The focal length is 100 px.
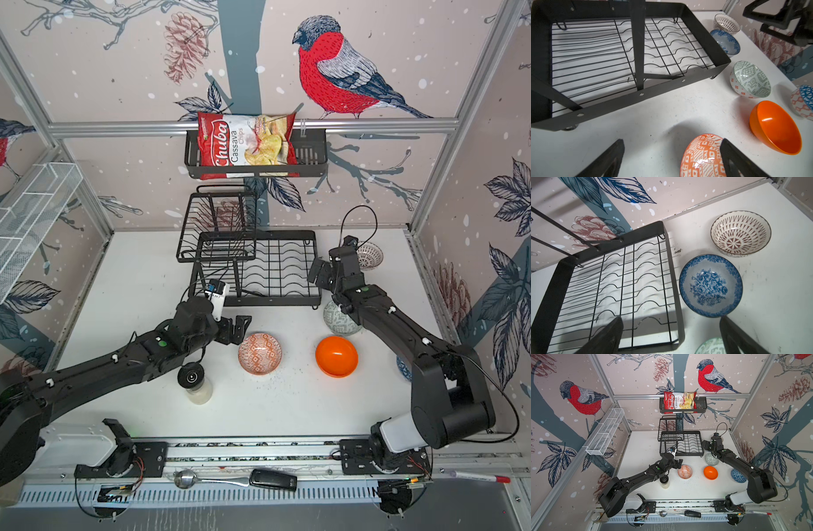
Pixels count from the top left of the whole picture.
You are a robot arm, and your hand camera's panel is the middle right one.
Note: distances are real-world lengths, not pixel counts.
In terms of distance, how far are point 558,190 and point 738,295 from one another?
0.550 m

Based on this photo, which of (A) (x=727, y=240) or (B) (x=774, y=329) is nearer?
(B) (x=774, y=329)

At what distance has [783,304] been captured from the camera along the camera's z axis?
0.640 ft

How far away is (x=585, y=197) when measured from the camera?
0.325 m

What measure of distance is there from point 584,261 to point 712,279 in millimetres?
464

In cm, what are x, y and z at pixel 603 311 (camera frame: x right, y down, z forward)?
(-20.3, 13.3, 29.8)

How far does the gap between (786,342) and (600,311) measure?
439 mm

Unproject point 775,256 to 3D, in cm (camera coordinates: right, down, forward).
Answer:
(24.3, -1.8, 23.1)

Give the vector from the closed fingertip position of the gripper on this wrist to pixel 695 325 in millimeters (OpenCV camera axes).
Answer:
(54, 79, 128)

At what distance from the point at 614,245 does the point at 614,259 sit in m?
0.046

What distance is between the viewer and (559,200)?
32.2cm

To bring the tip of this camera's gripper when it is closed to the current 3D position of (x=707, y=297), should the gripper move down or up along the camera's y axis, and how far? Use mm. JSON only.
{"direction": "down", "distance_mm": 21}

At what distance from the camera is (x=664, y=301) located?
0.262 m

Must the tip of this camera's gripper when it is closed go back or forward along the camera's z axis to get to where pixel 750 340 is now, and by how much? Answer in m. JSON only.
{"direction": "back", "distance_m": 0.032}

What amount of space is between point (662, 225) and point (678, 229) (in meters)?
0.070

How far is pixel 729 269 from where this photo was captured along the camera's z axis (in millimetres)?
205

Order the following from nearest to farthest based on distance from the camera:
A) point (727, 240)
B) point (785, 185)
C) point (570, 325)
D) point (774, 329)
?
1. point (774, 329)
2. point (727, 240)
3. point (570, 325)
4. point (785, 185)

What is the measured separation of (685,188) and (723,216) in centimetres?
18.7

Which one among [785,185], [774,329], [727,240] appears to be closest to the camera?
[774,329]

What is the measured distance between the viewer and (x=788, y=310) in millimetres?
190

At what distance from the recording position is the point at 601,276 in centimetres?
34.5

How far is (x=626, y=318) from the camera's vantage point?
269 millimetres

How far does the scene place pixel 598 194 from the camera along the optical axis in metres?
0.326

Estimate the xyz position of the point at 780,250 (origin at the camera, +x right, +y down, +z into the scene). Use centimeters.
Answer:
(25.7, -2.9, 23.3)

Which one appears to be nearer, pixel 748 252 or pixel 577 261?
pixel 748 252

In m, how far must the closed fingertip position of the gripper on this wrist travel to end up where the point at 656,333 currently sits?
0.180
